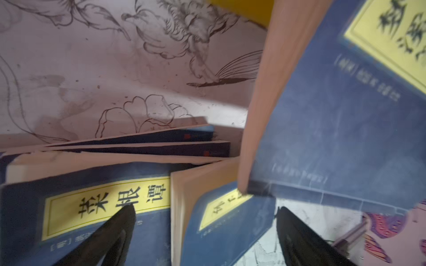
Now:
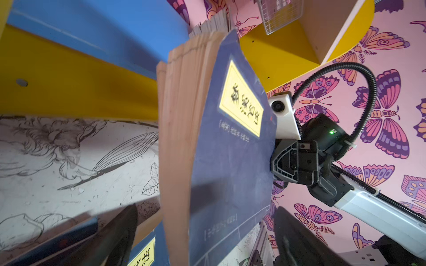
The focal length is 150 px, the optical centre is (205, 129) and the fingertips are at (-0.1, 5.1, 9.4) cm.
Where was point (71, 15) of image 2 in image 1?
out of view
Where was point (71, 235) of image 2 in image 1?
[193, 133]
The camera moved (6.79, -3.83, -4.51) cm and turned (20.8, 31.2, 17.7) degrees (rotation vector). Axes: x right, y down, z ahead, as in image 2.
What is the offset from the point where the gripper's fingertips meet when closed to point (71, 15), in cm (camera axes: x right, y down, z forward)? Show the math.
In image 1: out of view, so can't triangulate
Depth by eye ≈ 12.5 cm
Right of the camera ≈ -11.2 cm
Down from the camera ≈ -9.0 cm
From the fingertips = (right, down, depth) - fingertips = (-11.2, -9.0, 12.5) - (-0.1, 5.1, 9.4) = (-11.1, -14.1, 3.1) cm
Would the fingertips close on that exact spot? no
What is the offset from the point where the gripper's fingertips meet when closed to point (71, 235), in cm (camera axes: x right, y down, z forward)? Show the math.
In image 1: (193, 133)
Lens distortion: small
Corrected for the turn = (193, 133) rotated by (-20.8, -31.2, -17.7) degrees = (104, 220)
Disparity in x = 104 - 71 = 33 px
Pixels from centre = 104 - 205 = -101 px
Depth = (focal length * move right - pixels from centre * move ahead) / disparity = (150 * 6.79 - (-101) * (-4.51)) / 33 = (1018.5 - 455.51) / 33 = 562.99 / 33 = 17.1 cm
Right of the camera ≈ -15.2 cm
Down from the camera ≈ 11.3 cm
From the fingertips = (right, down, depth) - fingertips = (-15.2, 11.3, 17.1) - (-0.1, 5.1, 9.4) = (-15.1, 6.2, 7.7) cm
Would the fingertips close on that exact spot? no
